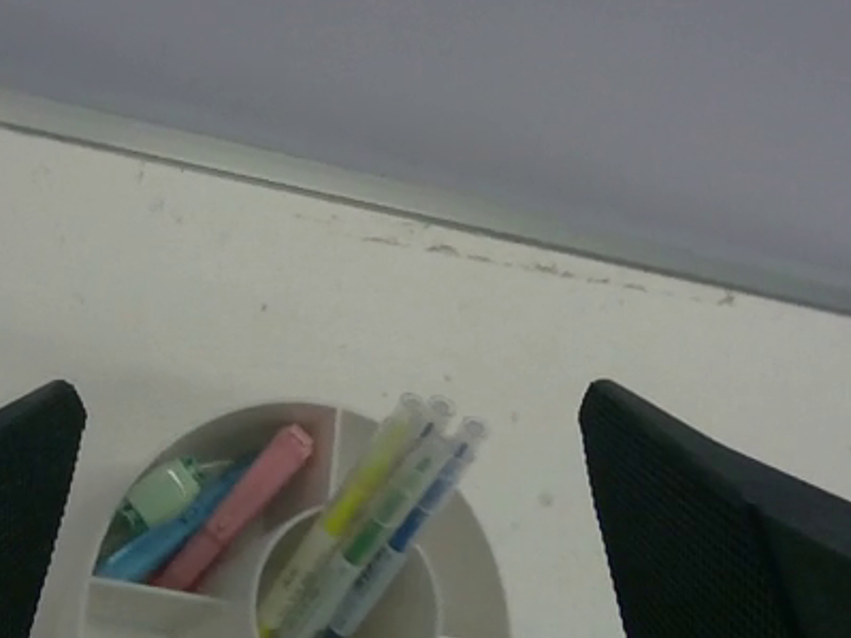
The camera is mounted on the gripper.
1. Sweeping your gaze from the left side of the picture, which of the pink highlighter at (284, 455) or the blue-capped highlighter at (148, 551) would you notice earlier?
[a] the pink highlighter
[b] the blue-capped highlighter
[b]
2. To keep the blue-capped highlighter at (148, 551) in the shot while discarding one half, right or left, which half goes?
[a] right
[b] left
[a]
3. If you cropped rows off the top of the photo one at a time, which of the pink highlighter at (284, 455) or the blue-capped highlighter at (148, 551) would disappear first?
[a] the pink highlighter
[b] the blue-capped highlighter
[a]
4. If something struck the pink highlighter at (284, 455) on its right as seen in the photo, would the pink highlighter at (284, 455) move toward the edge or the middle of the frame?
[a] the edge
[b] the middle
[a]
